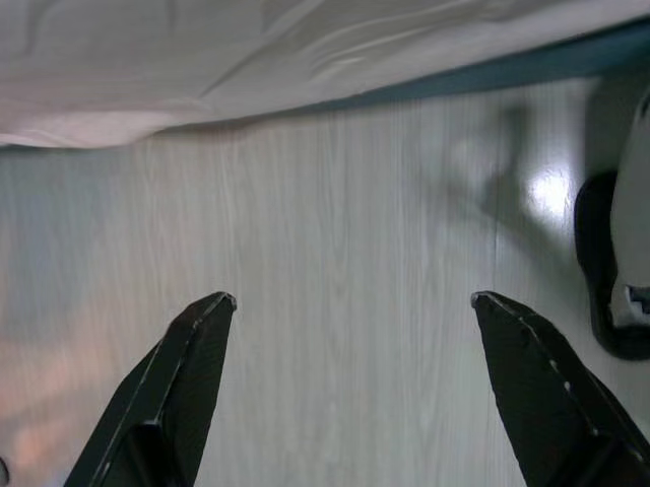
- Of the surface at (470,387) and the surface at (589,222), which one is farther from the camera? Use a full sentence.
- Comparing how far the surface at (589,222) and the surface at (470,387) are from the camera, the farther is the surface at (470,387).
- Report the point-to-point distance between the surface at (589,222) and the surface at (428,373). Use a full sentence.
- The surface at (428,373) lies at a distance from the surface at (589,222) of about 11 inches.
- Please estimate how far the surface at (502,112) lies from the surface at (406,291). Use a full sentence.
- The surface at (502,112) and the surface at (406,291) sit about 10 inches from each other.
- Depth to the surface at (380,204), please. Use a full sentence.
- In camera coordinates, the surface at (380,204) has a depth of 21 inches.
